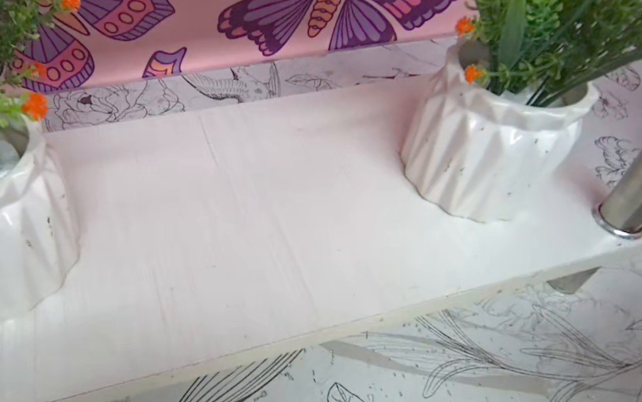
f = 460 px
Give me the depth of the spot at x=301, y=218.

The spot at x=301, y=218 sits about 31.0 cm away.

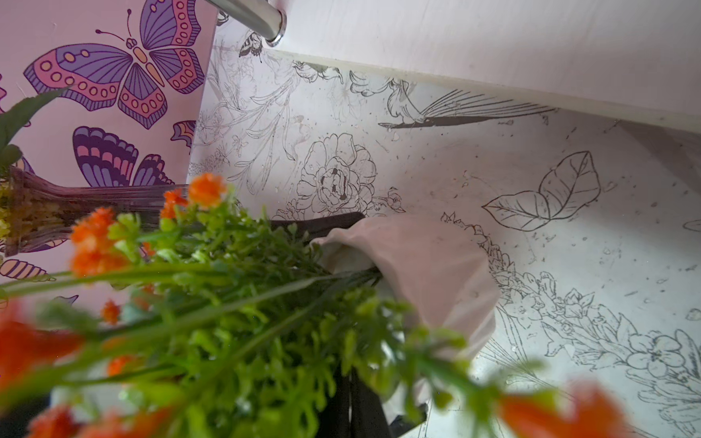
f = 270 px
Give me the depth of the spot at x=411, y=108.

The spot at x=411, y=108 sits about 23.8 cm away.

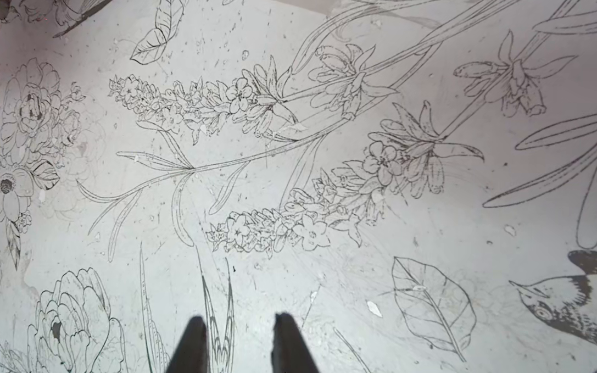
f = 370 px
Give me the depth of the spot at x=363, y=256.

The spot at x=363, y=256 sits about 22.2 cm away.

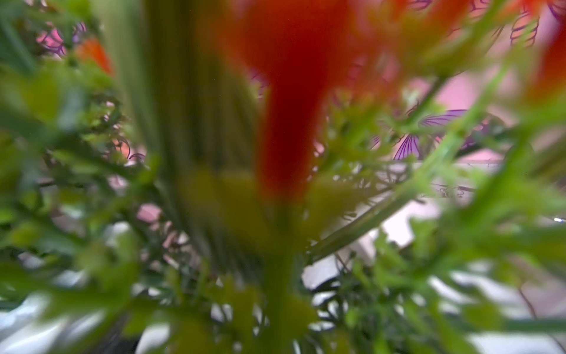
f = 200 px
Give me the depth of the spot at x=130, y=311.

The spot at x=130, y=311 sits about 7.0 cm away.

